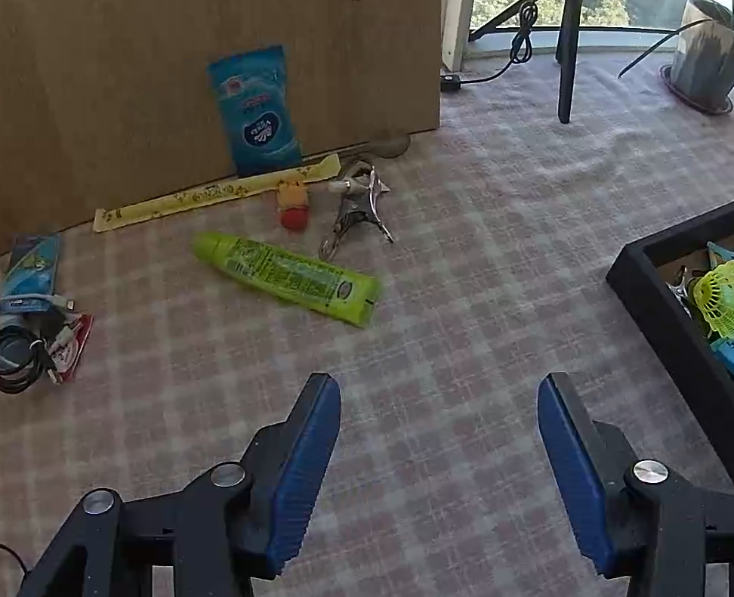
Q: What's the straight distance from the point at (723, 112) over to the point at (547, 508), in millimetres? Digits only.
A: 629
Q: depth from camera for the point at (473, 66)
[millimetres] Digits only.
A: 532
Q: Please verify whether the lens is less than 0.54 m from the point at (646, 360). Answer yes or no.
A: Yes.
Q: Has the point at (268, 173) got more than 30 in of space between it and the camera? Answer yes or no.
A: No.
